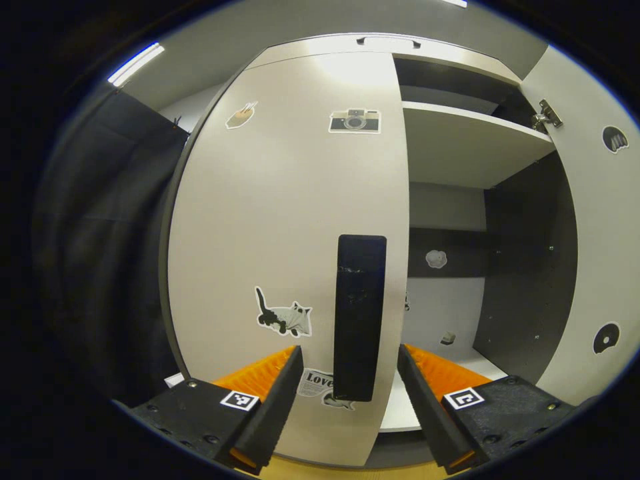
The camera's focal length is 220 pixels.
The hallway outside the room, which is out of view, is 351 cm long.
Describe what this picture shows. A fisheye view shows a gripper with orange and black fingers in front of a pale, sticker-decorated cabinet that is partly open, with a dark curtain on the left.
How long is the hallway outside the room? The hallway is 351 cm long.
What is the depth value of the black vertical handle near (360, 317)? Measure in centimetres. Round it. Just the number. 14
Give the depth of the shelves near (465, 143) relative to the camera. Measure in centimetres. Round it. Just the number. 21
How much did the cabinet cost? Can't tell from the photo
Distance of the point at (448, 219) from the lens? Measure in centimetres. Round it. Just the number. 40
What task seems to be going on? Opening or closing a cabinet door
